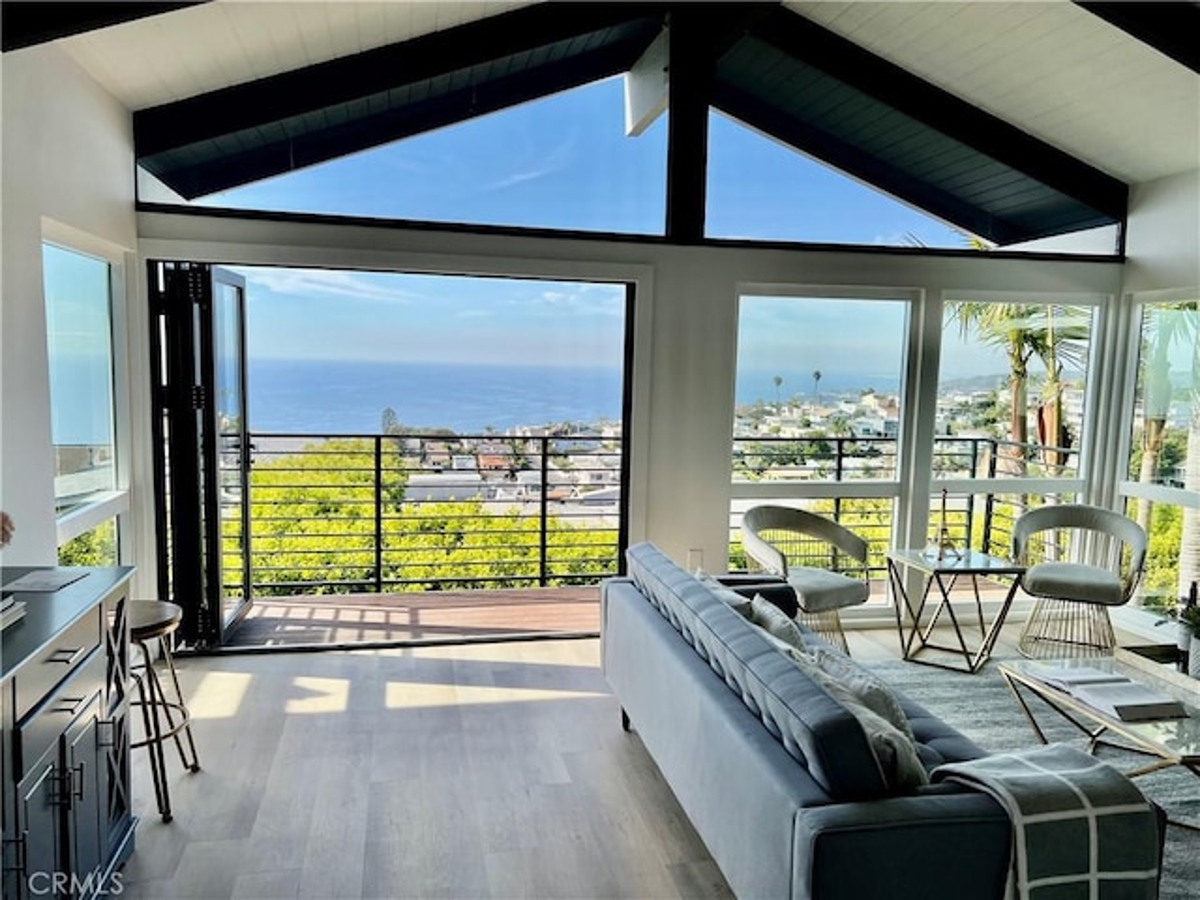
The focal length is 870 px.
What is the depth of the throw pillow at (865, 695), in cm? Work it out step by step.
Opposite edges: (809, 647), (914, 735)
Actual size: about 36.0 cm
Apparent size = sqrt((914 - 809)^2 + (735 - 647)^2) = 137 px
Depth = focal length * actual size / apparent size = 870 * 36.0 / 137 = 228.6 cm
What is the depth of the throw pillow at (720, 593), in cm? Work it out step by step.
Opposite edges: (694, 570), (752, 613)
Actual size: about 24.7 cm
Apparent size = sqrt((752 - 694)^2 + (613 - 570)^2) = 72 px
Depth = focal length * actual size / apparent size = 870 * 24.7 / 72 = 298.5 cm
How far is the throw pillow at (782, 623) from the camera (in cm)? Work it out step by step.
Opposite edges: (751, 603), (806, 645)
Actual size: about 23.1 cm
Apparent size = sqrt((806 - 751)^2 + (645 - 603)^2) = 69 px
Depth = focal length * actual size / apparent size = 870 * 23.1 / 69 = 291.3 cm
